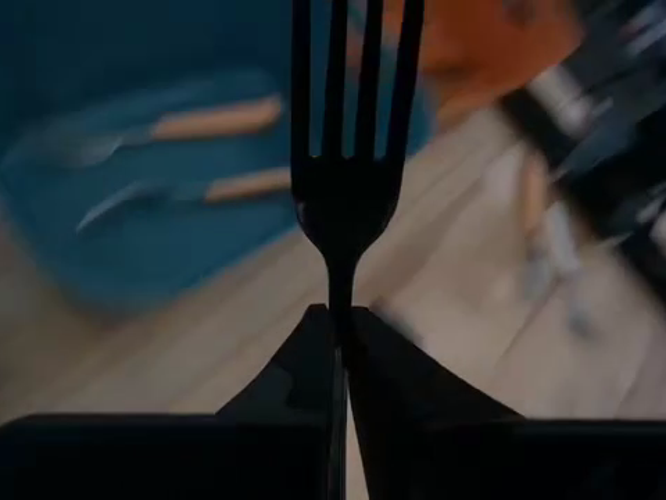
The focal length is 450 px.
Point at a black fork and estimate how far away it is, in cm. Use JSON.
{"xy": [347, 188], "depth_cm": 10.0}
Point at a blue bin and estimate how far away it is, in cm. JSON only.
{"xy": [32, 64], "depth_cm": 26.9}
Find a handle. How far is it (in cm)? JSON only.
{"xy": [236, 118], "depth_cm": 37.5}
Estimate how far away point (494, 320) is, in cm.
42.9
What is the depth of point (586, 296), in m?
0.501
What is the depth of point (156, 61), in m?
0.334
